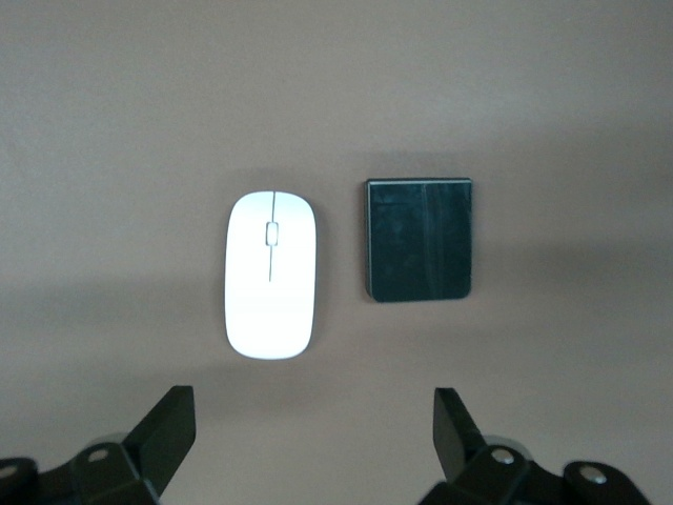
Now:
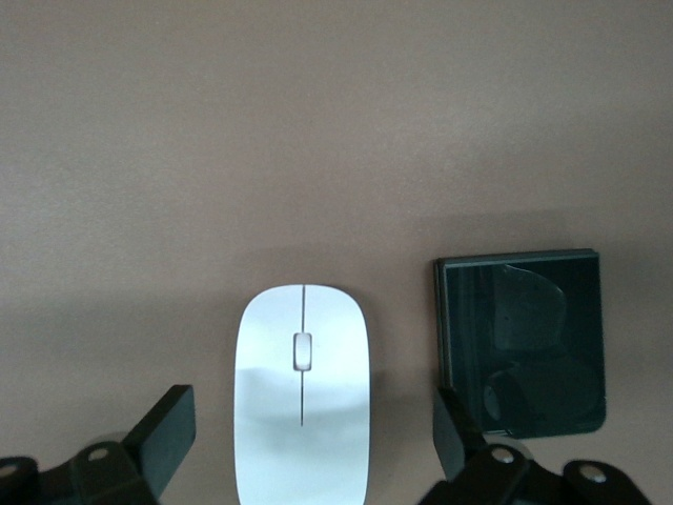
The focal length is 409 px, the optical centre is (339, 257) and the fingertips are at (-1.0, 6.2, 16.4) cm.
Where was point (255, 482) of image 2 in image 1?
[239, 321]
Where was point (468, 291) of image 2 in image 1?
[384, 201]
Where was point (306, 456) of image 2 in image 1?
[273, 303]
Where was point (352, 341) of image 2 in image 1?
[305, 229]
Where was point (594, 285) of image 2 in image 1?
[467, 202]
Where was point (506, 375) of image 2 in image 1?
[405, 260]
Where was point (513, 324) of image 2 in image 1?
[413, 226]
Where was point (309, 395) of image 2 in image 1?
[275, 263]
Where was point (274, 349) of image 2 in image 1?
[253, 232]
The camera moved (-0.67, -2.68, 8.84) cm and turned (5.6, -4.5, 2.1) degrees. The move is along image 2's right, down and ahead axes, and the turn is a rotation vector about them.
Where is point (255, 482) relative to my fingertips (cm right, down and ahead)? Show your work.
In image 1: (239, 321)
Lens distortion: small
With the camera's turn undone = (239, 321) rotated by (-5.6, 4.5, -2.1) degrees = (274, 364)
Parallax in y = 364 − 482 = -118 px
Pixels from centre = 364 − 257 = 107 px
Depth = (focal length × move down − pixels from centre × move ahead) / parallax = (409 × (-2.68) − 107 × 8.84) / (-118) = (-1096.12 − 945.88) / (-118) = -2042 / (-118) = 17.3 cm
Right of the camera = (x − centre x) × depth / focal length = (255 − 339) × 17.3 / 409 = -3.6 cm
Down from the camera = (y − centre y) × depth / focal length = (482 − 257) × 17.3 / 409 = 9.5 cm
From the fingertips = (right, down, depth) − fingertips = (-3.6, 9.5, 17.3) − (-1.0, 6.2, 16.4) = (-2.6, 3.3, 0.9) cm
Would closing now pinch that exact spot? no
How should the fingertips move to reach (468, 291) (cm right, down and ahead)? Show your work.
In image 1: (384, 201)
Lens distortion: small
With the camera's turn undone = (384, 201) rotated by (-5.6, 4.5, -2.1) degrees = (415, 239)
Parallax in x = 415 − 468 = -53 px
Pixels from centre = 415 − 339 = 76 px
Depth = (focal length × move right − pixels from centre × move ahead) / parallax = (409 × (-0.67) − 76 × 8.84) / (-53) = (-274.03 − 671.84) / (-53) = -945.87 / (-53) = 17.8 cm
Right of the camera = (x − centre x) × depth / focal length = (468 − 339) × 17.8 / 409 = 5.6 cm
Down from the camera = (y − centre y) × depth / focal length = (291 − 257) × 17.8 / 409 = 1.5 cm
From the fingertips = (right, down, depth) − fingertips = (5.6, 1.5, 17.8) − (-1.0, 6.2, 16.4) = (6.6, -4.7, 1.4) cm
Would closing now pinch that exact spot? no
